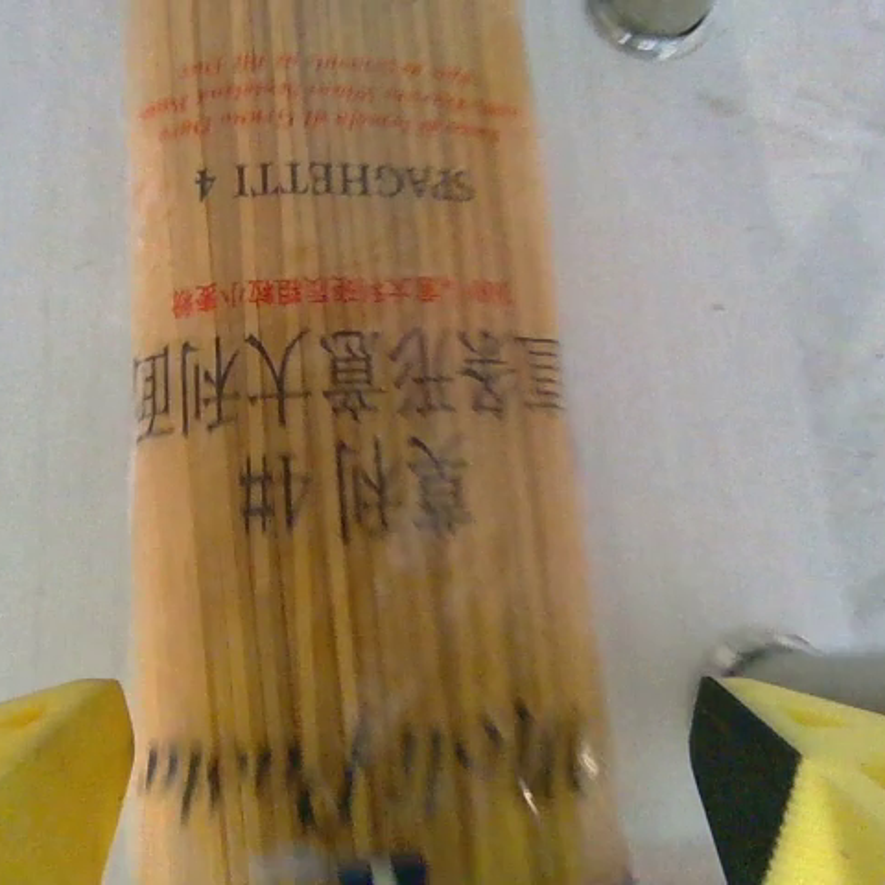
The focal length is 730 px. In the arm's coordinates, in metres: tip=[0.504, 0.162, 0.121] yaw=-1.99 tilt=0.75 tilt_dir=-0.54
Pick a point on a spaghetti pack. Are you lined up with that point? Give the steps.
Spaghetti pack: at (356, 424)
Spot straight below the gripper: (407, 713)
Offset right in the image ≈ -0.008 m
Offset up in the image ≈ 0.042 m
Image right, in the arm's axes = (cos(yaw), sin(yaw)) = (cos(-1.99), sin(-1.99)) = (-0.407, -0.913)
Image up, in the arm's axes = (-sin(yaw), cos(yaw)) = (0.913, -0.407)
Move = offset right * image right + offset up * image up = -0.008 * (-0.407, -0.913) + 0.042 * (0.913, -0.407) = (0.042, -0.010) m
Target = tip + move = (0.504, 0.162) + (0.042, -0.010) = (0.546, 0.152) m
Length of the move = sqrt(0.042^2 + (-0.010)^2) = 0.043 m
Lined up (within 0.02 m)? 0.043 >= 0.02, so no
